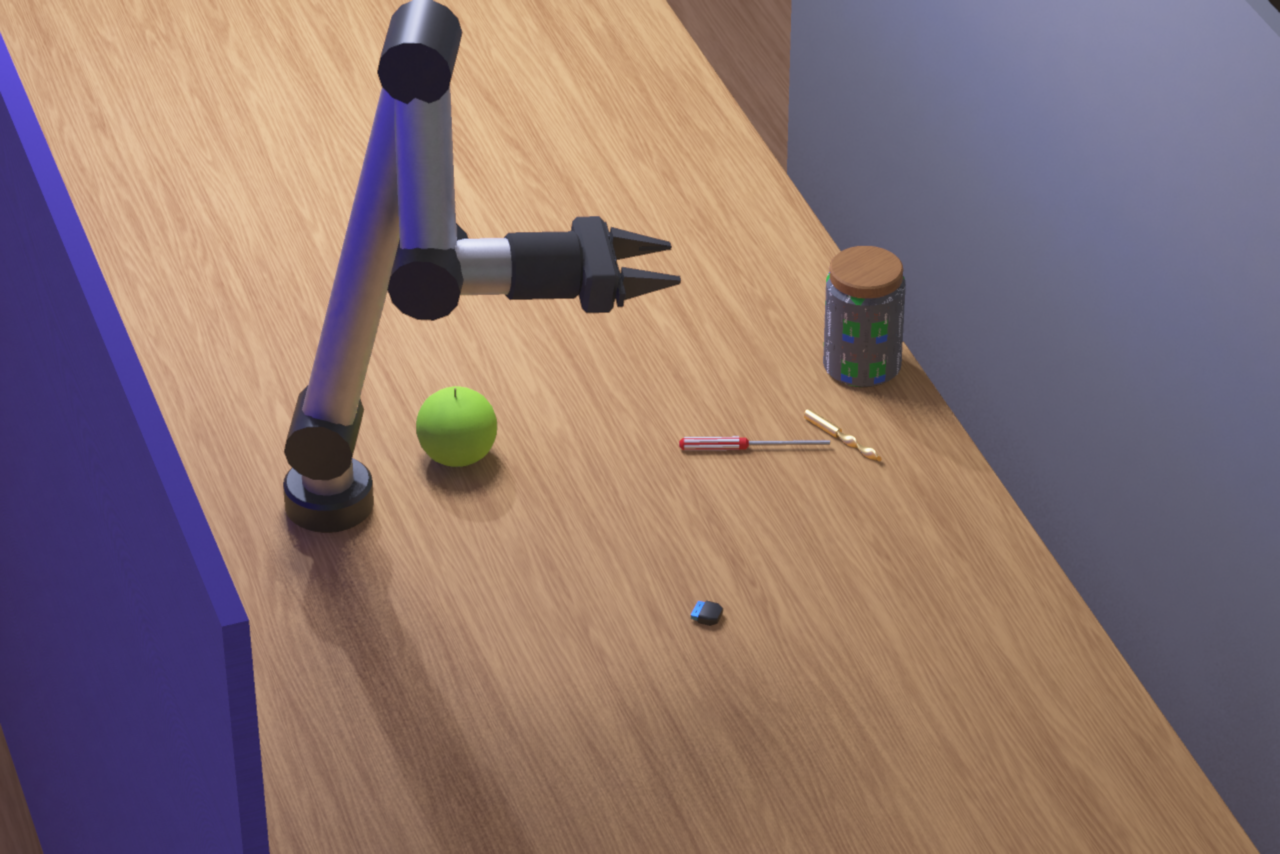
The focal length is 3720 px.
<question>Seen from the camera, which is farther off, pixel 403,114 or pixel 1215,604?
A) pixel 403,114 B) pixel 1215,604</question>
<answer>B</answer>
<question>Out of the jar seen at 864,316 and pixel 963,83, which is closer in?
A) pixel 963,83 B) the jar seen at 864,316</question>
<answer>B</answer>
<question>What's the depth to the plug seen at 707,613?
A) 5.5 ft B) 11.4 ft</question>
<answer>B</answer>
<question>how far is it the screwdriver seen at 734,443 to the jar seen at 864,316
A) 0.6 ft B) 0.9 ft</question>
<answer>A</answer>
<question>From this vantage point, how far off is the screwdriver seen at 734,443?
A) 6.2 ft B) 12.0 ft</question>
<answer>B</answer>
